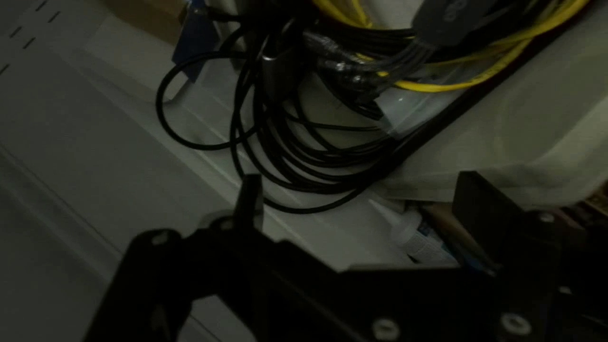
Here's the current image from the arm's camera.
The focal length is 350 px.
What depth does the camera see the point at (235, 190) at? Use m. 0.378 meters
What depth does the camera see the coils at (295, 171) at? Use m. 0.378 meters
What depth does the camera see the point at (342, 45) at? Use m. 0.246 meters
What depth does the camera see the point at (129, 15) at? Use m. 0.378 meters
What depth does the camera see the point at (162, 201) at? Use m. 0.380 meters
